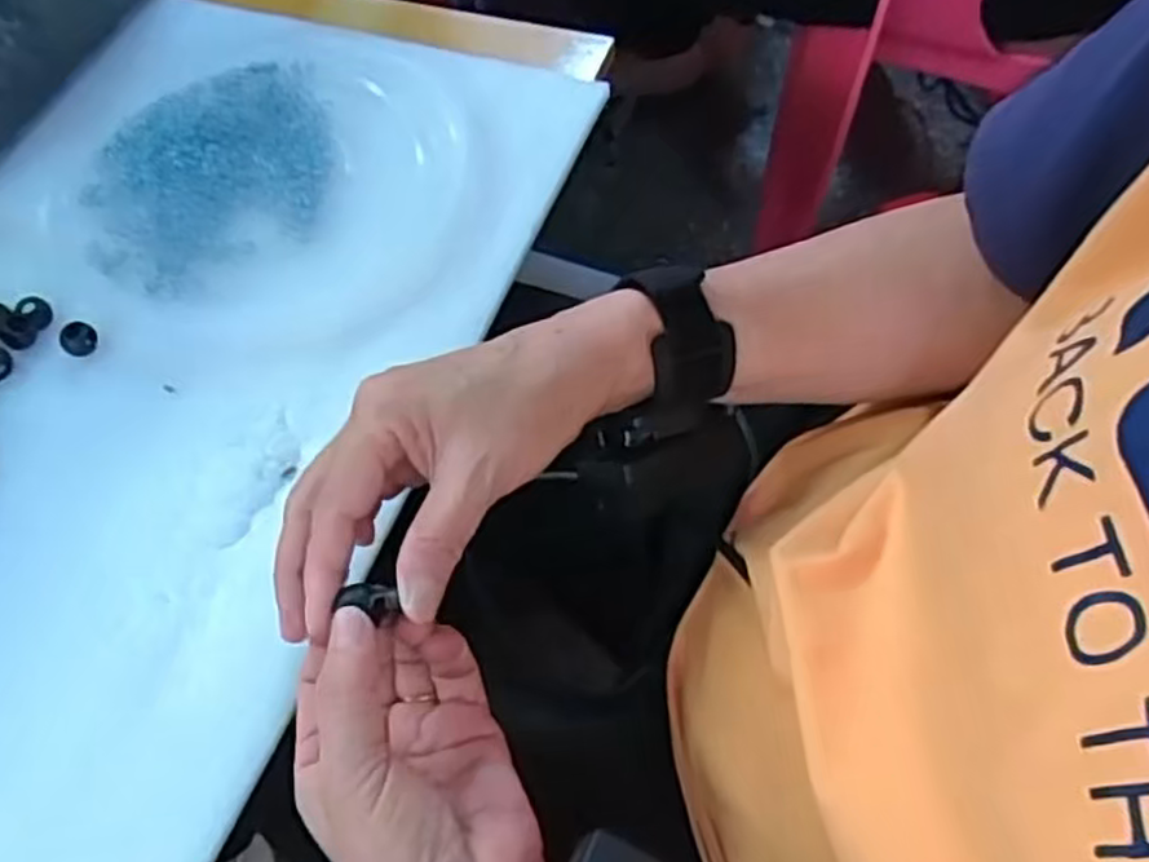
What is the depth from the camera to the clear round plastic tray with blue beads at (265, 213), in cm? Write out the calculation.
Opposite edges: (68, 202), (457, 200)
Actual size across the line of sight ≈ 23.1 cm
Apparent size = √((457 - 68)² + (202 - 200)²) = 389 px
Focal length ≈ 910 px
Distance = focal length × actual size / apparent size = 910 × 23.1 / 389 = 54.0 cm
